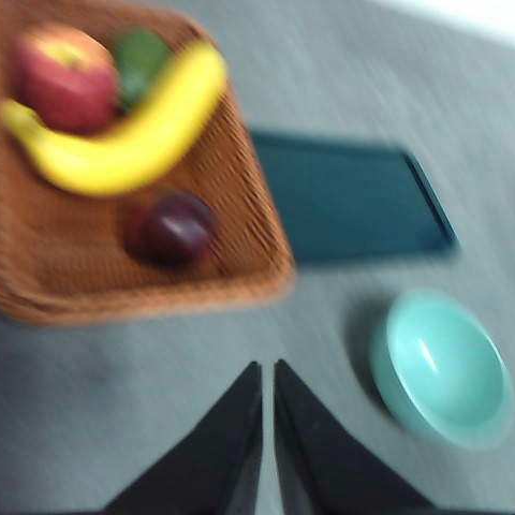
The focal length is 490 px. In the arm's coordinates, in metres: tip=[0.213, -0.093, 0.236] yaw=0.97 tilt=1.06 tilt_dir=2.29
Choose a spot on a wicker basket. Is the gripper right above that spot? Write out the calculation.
Wicker basket: at (54, 265)
Where the gripper would land: below the picture
Error right in the picture: about -0.073 m
Error up in the picture: about 0.145 m
Picture right, in the arm's axes = (cos(yaw), sin(yaw)) = (cos(0.97), sin(0.97)) = (0.565, 0.825)
Picture up, in the arm's axes = (-sin(yaw), cos(yaw)) = (-0.825, 0.565)
Move = error right * picture right + error up * picture up = -0.073 * (0.565, 0.825) + 0.145 * (-0.825, 0.565) = (-0.161, 0.022) m
Target = tip + move = (0.213, -0.093) + (-0.161, 0.022) = (0.052, -0.071) m
Length of the move = sqrt((-0.161)^2 + 0.022^2) = 0.162 m
Lined up (within 0.02 m)? 0.162 >= 0.02, so no
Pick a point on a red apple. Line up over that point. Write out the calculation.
Red apple: at (65, 79)
Where the gripper would land: below the picture
Error right in the picture: about -0.096 m
Error up in the picture: about 0.247 m
Picture right, in the arm's axes = (cos(yaw), sin(yaw)) = (cos(0.97), sin(0.97)) = (0.565, 0.825)
Picture up, in the arm's axes = (-sin(yaw), cos(yaw)) = (-0.825, 0.565)
Move = error right * picture right + error up * picture up = -0.096 * (0.565, 0.825) + 0.247 * (-0.825, 0.565) = (-0.258, 0.060) m
Target = tip + move = (0.213, -0.093) + (-0.258, 0.060) = (-0.045, -0.033) m
Length of the move = sqrt((-0.258)^2 + 0.060^2) = 0.265 m
Lined up to begin with (within 0.02 m)? 0.265 >= 0.02, so no
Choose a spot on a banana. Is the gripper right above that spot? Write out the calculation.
Banana: at (116, 161)
Where the gripper would land: below the picture
Error right in the picture: about -0.052 m
Error up in the picture: about 0.212 m
Picture right, in the arm's axes = (cos(yaw), sin(yaw)) = (cos(0.97), sin(0.97)) = (0.565, 0.825)
Picture up, in the arm's axes = (-sin(yaw), cos(yaw)) = (-0.825, 0.565)
Move = error right * picture right + error up * picture up = -0.052 * (0.565, 0.825) + 0.212 * (-0.825, 0.565) = (-0.204, 0.077) m
Target = tip + move = (0.213, -0.093) + (-0.204, 0.077) = (0.009, -0.016) m
Length of the move = sqrt((-0.204)^2 + 0.077^2) = 0.218 m
Lined up (within 0.02 m)? 0.218 >= 0.02, so no
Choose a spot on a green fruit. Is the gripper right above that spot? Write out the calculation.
Green fruit: at (140, 53)
Where the gripper would land: below the picture
Error right in the picture: about -0.055 m
Error up in the picture: about 0.320 m
Picture right, in the arm's axes = (cos(yaw), sin(yaw)) = (cos(0.97), sin(0.97)) = (0.565, 0.825)
Picture up, in the arm's axes = (-sin(yaw), cos(yaw)) = (-0.825, 0.565)
Move = error right * picture right + error up * picture up = -0.055 * (0.565, 0.825) + 0.320 * (-0.825, 0.565) = (-0.295, 0.135) m
Target = tip + move = (0.213, -0.093) + (-0.295, 0.135) = (-0.082, 0.042) m
Length of the move = sqrt((-0.295)^2 + 0.135^2) = 0.324 m
Lined up (within 0.02 m)? 0.324 >= 0.02, so no
